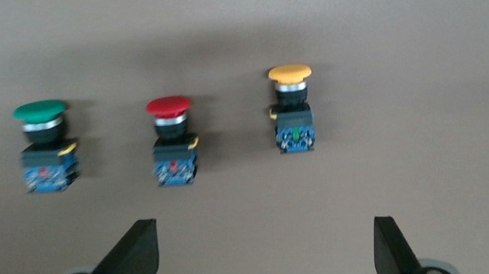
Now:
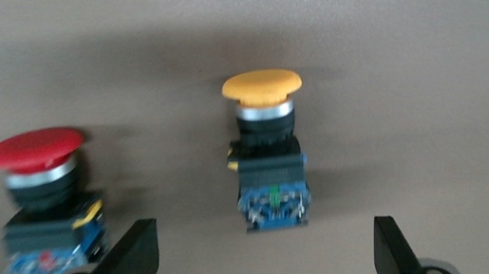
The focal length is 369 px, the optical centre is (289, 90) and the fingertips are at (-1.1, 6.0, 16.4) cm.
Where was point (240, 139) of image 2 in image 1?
[278, 103]
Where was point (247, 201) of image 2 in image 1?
[280, 136]
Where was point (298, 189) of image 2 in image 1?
[309, 130]
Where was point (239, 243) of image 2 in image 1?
[274, 164]
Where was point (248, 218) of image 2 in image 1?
[281, 146]
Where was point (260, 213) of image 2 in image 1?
[288, 143]
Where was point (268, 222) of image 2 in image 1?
[292, 148]
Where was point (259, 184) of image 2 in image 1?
[287, 127]
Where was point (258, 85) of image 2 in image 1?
[289, 72]
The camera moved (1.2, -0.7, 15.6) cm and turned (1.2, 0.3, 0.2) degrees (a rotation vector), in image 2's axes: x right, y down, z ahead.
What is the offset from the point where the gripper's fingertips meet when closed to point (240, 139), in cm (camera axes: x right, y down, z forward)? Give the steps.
Match in image 1: (278, 103)
Lens distortion: small
Corrected for the turn = (278, 103) rotated by (-1.2, -0.3, -0.2) degrees = (276, 111)
Parallax in x = 276 - 240 = 36 px
Pixels from centre = 276 - 289 = -13 px
Depth = (focal length · move right - pixels from centre · move ahead) / parallax = (369 · 1.2 - (-13) · 15.6) / 36 = (442.8 - (-202.8)) / 36 = 645.6 / 36 = 17.9 cm
Right of the camera = (x - centre x) · depth / focal length = (240 - 289) · 17.9 / 369 = -2.4 cm
Down from the camera = (y - centre y) · depth / focal length = (139 - 90) · 17.9 / 369 = 2.4 cm
Offset = (right, down, depth) - fingertips = (-2.4, 2.4, 17.9) - (-1.1, 6.0, 16.4) = (-1.3, -3.6, 1.5) cm
Between the fingers? no
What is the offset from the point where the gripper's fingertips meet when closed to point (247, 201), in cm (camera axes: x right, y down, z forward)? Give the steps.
Match in image 1: (280, 136)
Lens distortion: small
Corrected for the turn = (280, 136) rotated by (-1.2, -0.3, -0.2) degrees = (278, 144)
Parallax in y = 144 - 201 = -57 px
Pixels from centre = 144 - 90 = 54 px
Depth = (focal length · move down - pixels from centre · move ahead) / parallax = (369 · (-0.7) - 54 · 15.6) / (-57) = (-258.3 - 842.4) / (-57) = -1100.7 / (-57) = 19.3 cm
Right of the camera = (x - centre x) · depth / focal length = (247 - 289) · 19.3 / 369 = -2.2 cm
Down from the camera = (y - centre y) · depth / focal length = (201 - 90) · 19.3 / 369 = 5.8 cm
Offset = (right, down, depth) - fingertips = (-2.2, 5.8, 19.3) - (-1.1, 6.0, 16.4) = (-1.1, -0.2, 2.9) cm
Between the fingers? no
